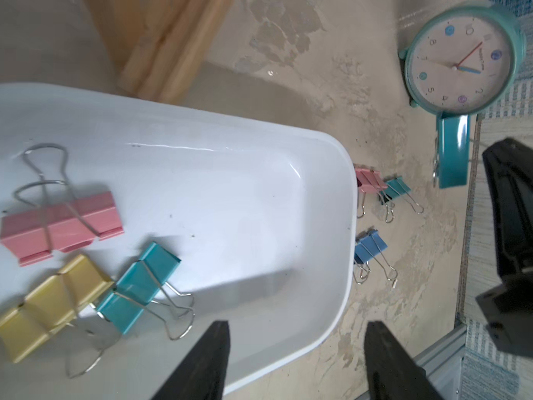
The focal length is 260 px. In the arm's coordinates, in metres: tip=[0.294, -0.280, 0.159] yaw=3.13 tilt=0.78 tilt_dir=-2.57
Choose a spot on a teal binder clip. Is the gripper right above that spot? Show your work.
Teal binder clip: pixel (120, 308)
Where the gripper would land: (188, 247)
Offset right in the image: about -0.045 m
Offset up in the image: about -0.027 m
Image right, in the arm's axes = (cos(yaw), sin(yaw)) = (cos(3.13), sin(3.13)) = (-1.000, 0.012)
Image up, in the arm's axes = (-sin(yaw), cos(yaw)) = (-0.012, -1.000)
Move = offset right * image right + offset up * image up = -0.045 * (-1.000, 0.012) + (-0.027) * (-0.012, -1.000) = (0.045, 0.026) m
New position = tip + move = (0.294, -0.280) + (0.045, 0.026) = (0.339, -0.254) m
Distance to move = sqrt(0.045^2 + 0.026^2) = 0.052 m
Lined up (within 0.02 m)? 0.052 >= 0.02, so no
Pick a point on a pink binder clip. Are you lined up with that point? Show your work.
Pink binder clip: pixel (64, 226)
Where the gripper would land: (188, 247)
Offset right in the image: about -0.069 m
Offset up in the image: about 0.026 m
Image right, in the arm's axes = (cos(yaw), sin(yaw)) = (cos(3.13), sin(3.13)) = (-1.000, 0.012)
Image up, in the arm's axes = (-sin(yaw), cos(yaw)) = (-0.012, -1.000)
Move = offset right * image right + offset up * image up = -0.069 * (-1.000, 0.012) + 0.026 * (-0.012, -1.000) = (0.069, -0.027) m
New position = tip + move = (0.294, -0.280) + (0.069, -0.027) = (0.363, -0.307) m
Distance to move = sqrt(0.069^2 + (-0.027)^2) = 0.074 m
Lined up (within 0.02 m)? 0.074 >= 0.02, so no
